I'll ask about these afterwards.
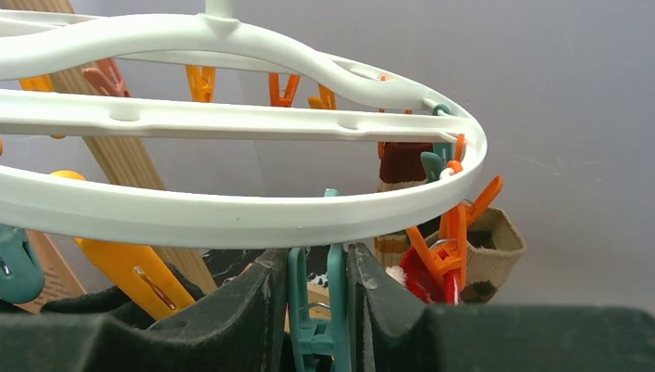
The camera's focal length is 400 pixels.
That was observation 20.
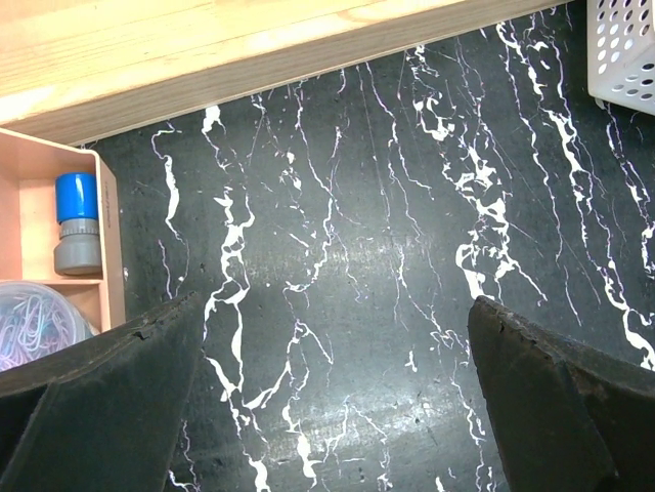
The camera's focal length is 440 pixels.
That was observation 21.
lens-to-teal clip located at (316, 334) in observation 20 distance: 14 cm.
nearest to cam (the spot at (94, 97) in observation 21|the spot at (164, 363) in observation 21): The spot at (164, 363) in observation 21.
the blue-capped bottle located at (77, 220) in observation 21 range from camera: 28 cm.
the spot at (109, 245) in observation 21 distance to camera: 28 cm.
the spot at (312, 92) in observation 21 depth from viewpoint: 37 cm.
